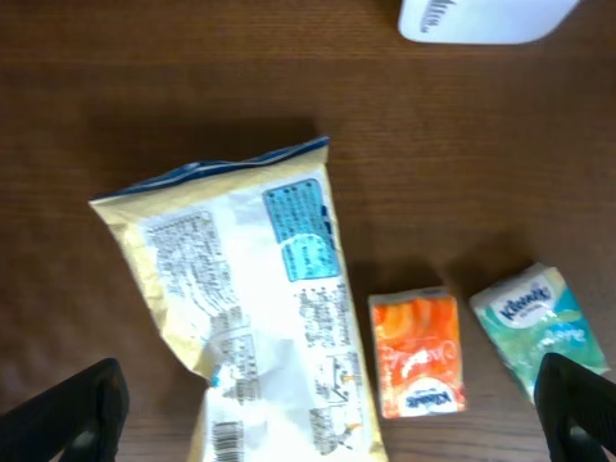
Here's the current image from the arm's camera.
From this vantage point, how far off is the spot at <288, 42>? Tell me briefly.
From the lens, the spot at <288, 42> is about 10.7 inches away.
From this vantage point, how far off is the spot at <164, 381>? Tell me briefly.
From the lens, the spot at <164, 381> is about 11.9 inches away.
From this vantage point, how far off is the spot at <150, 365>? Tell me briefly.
From the lens, the spot at <150, 365> is about 11.9 inches away.
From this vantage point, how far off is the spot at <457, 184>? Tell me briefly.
From the lens, the spot at <457, 184> is about 10.5 inches away.
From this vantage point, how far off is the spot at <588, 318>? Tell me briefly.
From the lens, the spot at <588, 318> is about 10.4 inches away.
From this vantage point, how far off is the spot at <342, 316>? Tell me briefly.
From the lens, the spot at <342, 316> is about 10.1 inches away.
